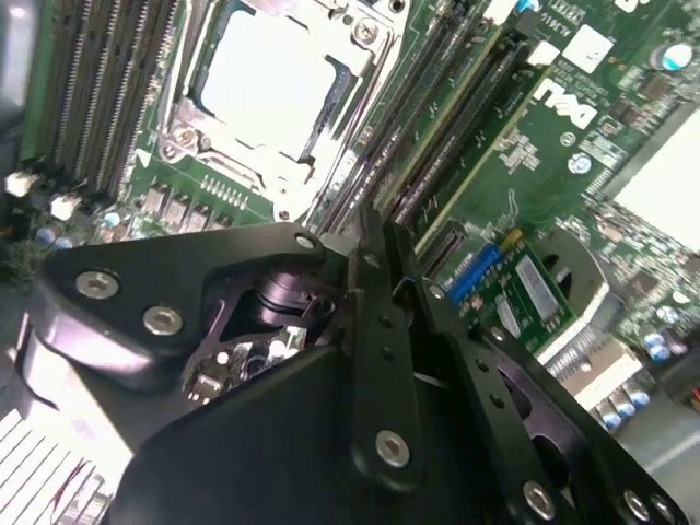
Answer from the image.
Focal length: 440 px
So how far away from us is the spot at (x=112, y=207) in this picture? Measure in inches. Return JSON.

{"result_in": 7.8}

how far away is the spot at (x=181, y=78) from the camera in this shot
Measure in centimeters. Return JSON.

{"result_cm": 16.8}

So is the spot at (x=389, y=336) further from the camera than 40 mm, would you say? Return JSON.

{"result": true}

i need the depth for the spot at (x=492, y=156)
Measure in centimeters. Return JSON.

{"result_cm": 17.4}

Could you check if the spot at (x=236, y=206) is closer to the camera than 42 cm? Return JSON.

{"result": true}

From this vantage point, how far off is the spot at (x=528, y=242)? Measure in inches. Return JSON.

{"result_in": 6.7}

